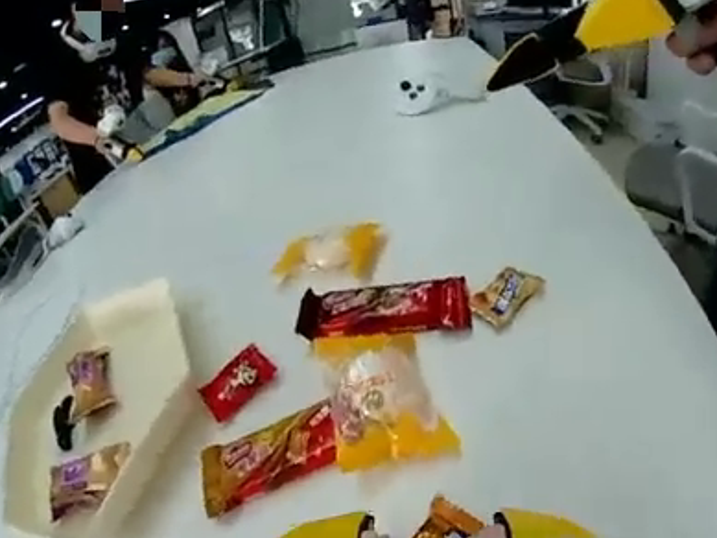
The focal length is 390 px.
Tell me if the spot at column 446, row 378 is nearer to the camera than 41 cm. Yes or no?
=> yes
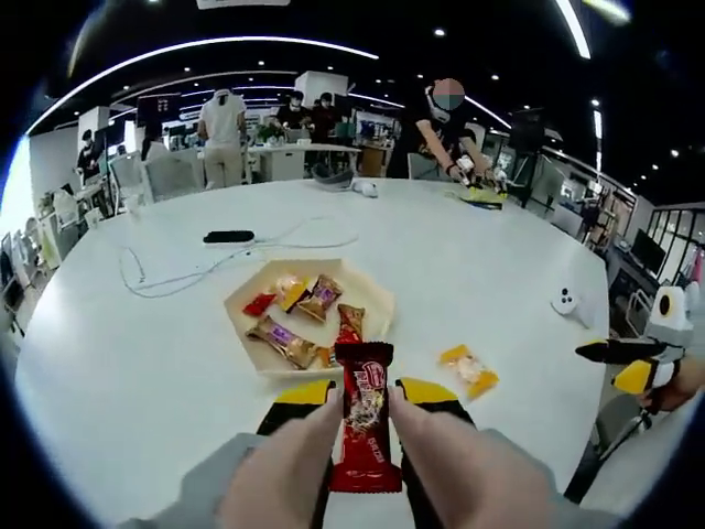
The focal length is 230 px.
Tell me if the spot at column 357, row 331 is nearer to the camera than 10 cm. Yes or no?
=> no
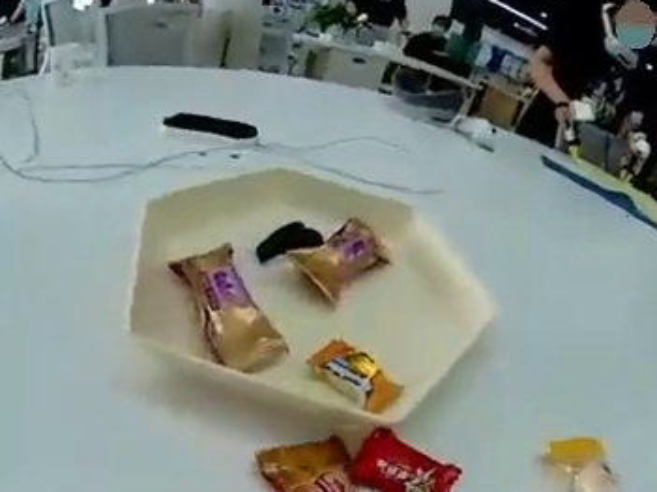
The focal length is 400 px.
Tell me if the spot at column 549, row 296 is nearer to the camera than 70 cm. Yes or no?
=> yes
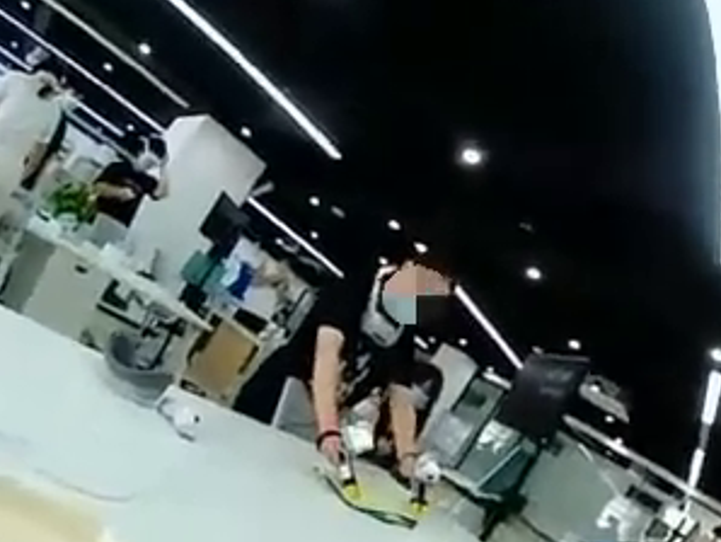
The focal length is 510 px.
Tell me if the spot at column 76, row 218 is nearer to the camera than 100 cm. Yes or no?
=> no
